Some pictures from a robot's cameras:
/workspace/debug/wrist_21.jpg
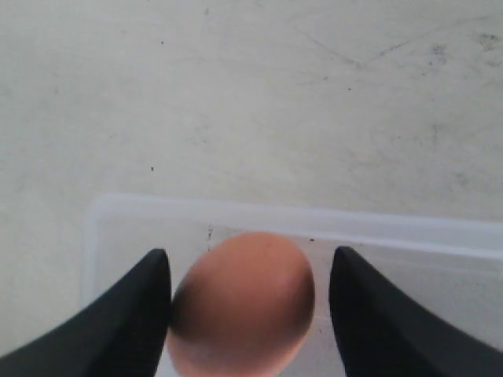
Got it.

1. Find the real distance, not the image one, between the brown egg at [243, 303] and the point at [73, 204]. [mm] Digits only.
135
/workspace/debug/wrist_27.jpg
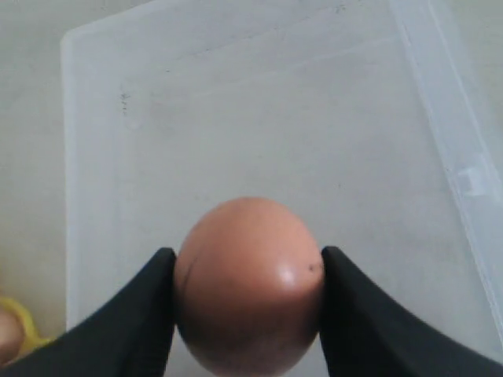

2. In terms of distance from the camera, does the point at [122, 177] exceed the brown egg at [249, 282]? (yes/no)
Yes
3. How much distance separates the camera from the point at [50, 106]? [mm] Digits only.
353
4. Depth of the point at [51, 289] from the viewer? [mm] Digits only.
300
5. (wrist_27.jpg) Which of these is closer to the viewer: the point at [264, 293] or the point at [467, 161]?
point at [264, 293]
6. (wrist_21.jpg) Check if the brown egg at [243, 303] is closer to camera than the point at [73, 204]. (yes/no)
Yes
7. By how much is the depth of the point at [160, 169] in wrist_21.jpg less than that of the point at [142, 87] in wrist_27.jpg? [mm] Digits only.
150
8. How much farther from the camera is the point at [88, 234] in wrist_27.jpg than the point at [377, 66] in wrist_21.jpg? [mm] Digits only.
163
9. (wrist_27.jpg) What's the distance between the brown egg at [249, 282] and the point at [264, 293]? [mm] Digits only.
5
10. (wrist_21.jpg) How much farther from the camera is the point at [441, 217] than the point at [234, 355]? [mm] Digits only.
27
